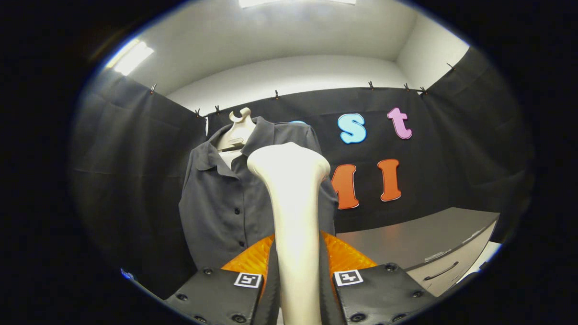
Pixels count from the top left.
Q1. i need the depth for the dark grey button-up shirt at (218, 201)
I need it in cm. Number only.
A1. 37.8

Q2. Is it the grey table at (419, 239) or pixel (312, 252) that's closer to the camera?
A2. pixel (312, 252)

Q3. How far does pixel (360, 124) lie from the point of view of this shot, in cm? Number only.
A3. 107.1

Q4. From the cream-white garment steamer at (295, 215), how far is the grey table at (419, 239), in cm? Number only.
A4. 45.0

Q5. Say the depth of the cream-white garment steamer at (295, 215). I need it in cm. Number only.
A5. 11.8

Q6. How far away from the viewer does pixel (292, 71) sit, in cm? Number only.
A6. 182.5

